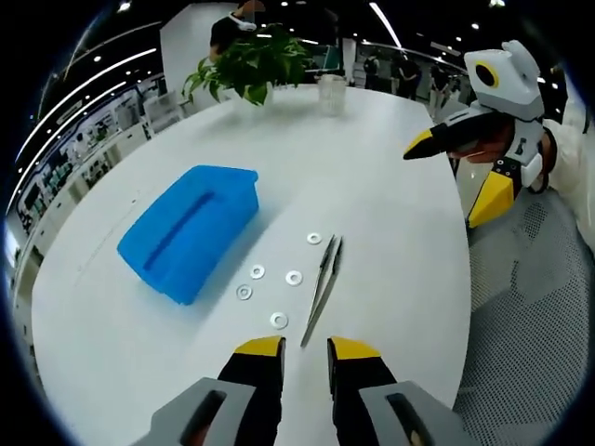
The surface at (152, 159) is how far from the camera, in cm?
42.2
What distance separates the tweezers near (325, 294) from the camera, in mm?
178
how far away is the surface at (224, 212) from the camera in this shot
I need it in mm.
188
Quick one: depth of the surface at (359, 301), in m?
0.172
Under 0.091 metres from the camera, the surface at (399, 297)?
No
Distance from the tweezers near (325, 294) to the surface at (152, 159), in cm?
63.0
